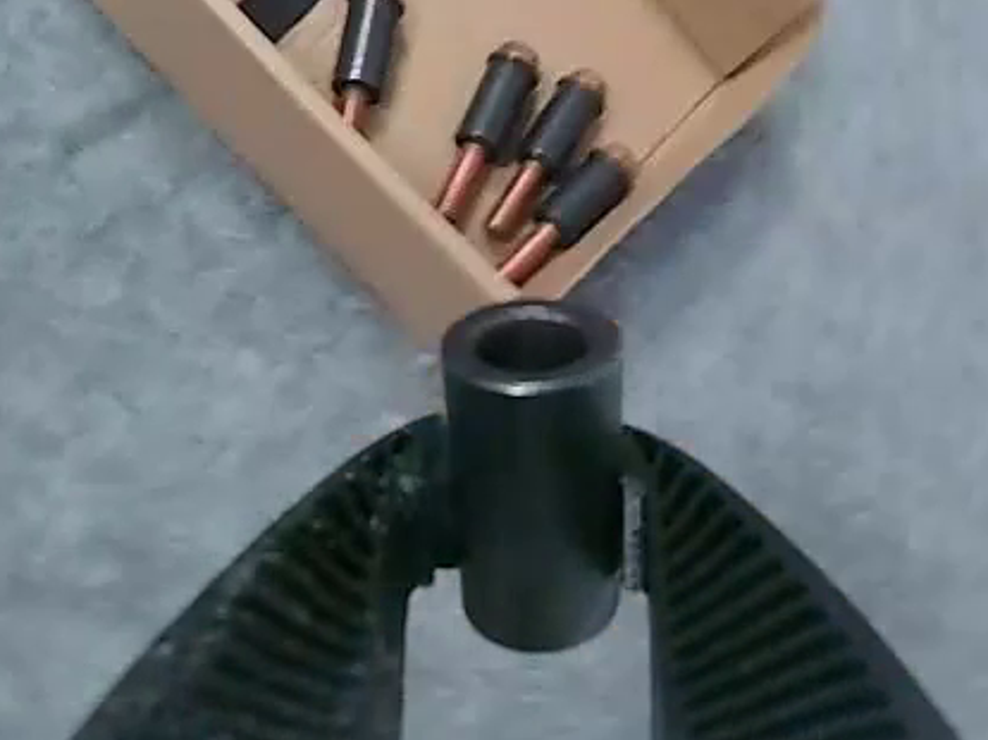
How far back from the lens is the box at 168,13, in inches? 12.2 in
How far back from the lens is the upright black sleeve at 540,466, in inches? 4.7 in
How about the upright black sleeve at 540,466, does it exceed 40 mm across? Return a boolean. False
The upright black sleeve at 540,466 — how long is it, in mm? 43 mm
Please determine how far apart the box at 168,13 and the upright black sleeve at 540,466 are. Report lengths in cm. 24.6 cm
